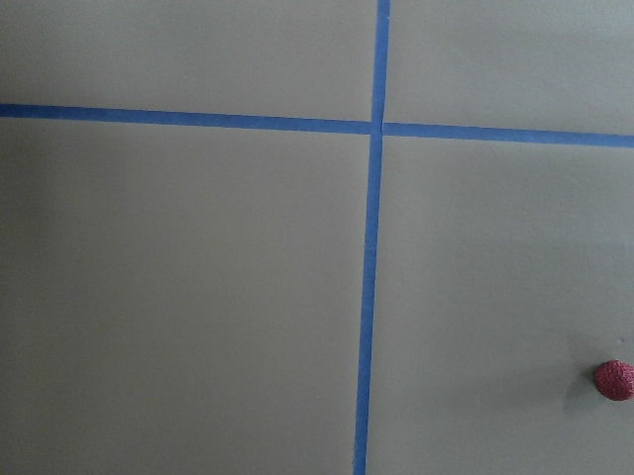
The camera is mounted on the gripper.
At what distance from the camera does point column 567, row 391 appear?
Looks like 0.37 meters.
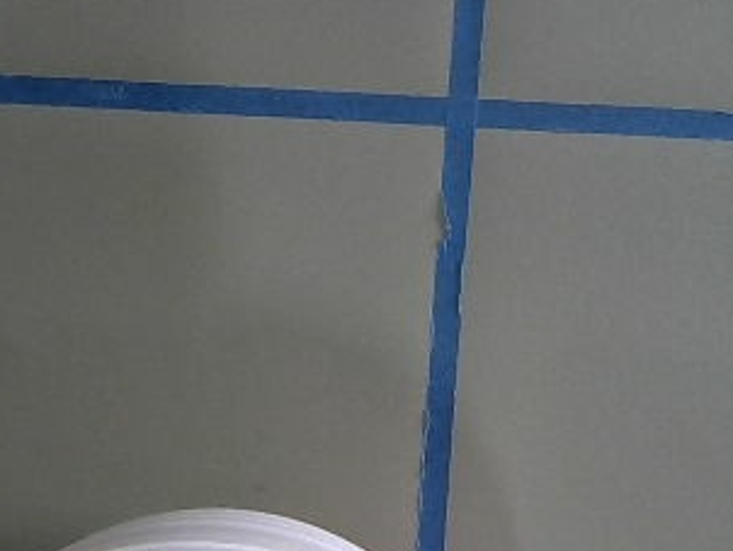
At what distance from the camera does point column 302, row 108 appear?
Looks like 0.38 meters.
